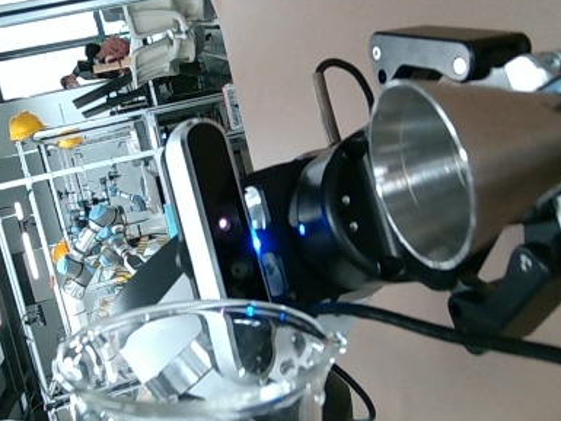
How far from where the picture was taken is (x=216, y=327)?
13.2 cm

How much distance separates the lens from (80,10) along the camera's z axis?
48.42 inches

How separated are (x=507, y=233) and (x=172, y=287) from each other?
0.264 meters

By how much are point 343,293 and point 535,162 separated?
0.114 metres

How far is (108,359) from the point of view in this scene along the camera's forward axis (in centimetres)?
12.6

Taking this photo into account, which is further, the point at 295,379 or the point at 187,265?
the point at 187,265

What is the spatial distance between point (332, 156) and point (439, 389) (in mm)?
546

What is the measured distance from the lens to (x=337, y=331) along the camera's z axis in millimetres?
298

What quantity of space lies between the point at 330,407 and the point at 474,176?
0.386 feet

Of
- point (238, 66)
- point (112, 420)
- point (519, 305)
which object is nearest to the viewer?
point (112, 420)

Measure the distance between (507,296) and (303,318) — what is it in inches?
4.58

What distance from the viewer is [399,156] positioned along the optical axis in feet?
0.617

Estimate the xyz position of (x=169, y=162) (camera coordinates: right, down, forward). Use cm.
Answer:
(-4.4, -1.9, 22.0)

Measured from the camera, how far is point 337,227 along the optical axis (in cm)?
22.1

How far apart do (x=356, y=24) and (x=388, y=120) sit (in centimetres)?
49.9

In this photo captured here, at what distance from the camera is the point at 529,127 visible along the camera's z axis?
164 mm

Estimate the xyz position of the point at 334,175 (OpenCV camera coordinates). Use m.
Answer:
(0.021, -0.014, 0.223)

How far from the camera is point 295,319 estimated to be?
0.131 metres

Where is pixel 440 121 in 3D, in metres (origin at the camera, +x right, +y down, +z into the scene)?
(0.048, -0.027, 0.169)

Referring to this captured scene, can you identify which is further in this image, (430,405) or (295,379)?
(430,405)

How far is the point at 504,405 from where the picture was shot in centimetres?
56.0

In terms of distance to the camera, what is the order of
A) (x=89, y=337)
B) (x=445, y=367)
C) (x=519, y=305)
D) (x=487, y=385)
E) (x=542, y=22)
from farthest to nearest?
(x=445, y=367) > (x=487, y=385) > (x=542, y=22) > (x=519, y=305) > (x=89, y=337)

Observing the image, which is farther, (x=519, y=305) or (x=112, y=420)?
(x=519, y=305)
